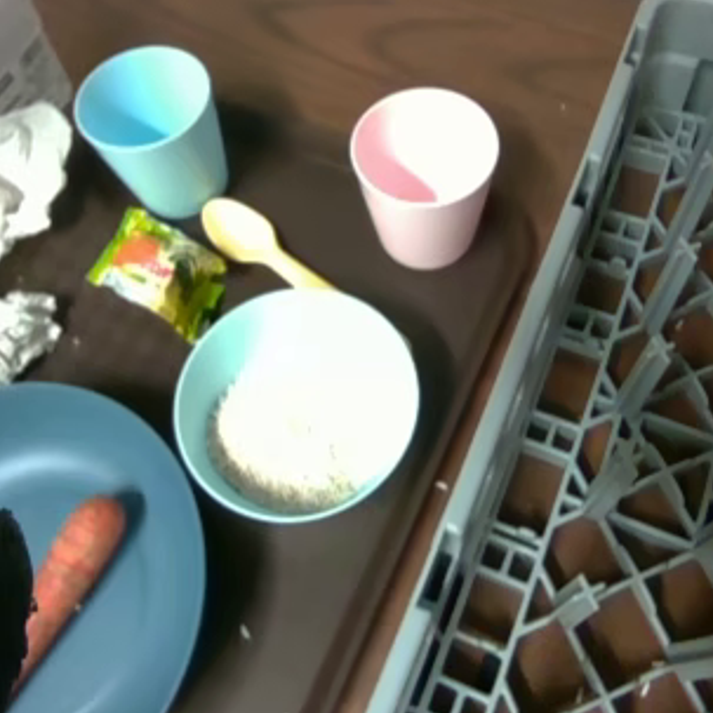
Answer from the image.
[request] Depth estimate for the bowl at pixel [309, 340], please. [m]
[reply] 0.414 meters
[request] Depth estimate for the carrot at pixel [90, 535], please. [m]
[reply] 0.367 meters
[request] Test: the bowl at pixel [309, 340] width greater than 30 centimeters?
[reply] No
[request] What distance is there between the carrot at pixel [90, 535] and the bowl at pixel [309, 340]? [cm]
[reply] 14.4 centimeters
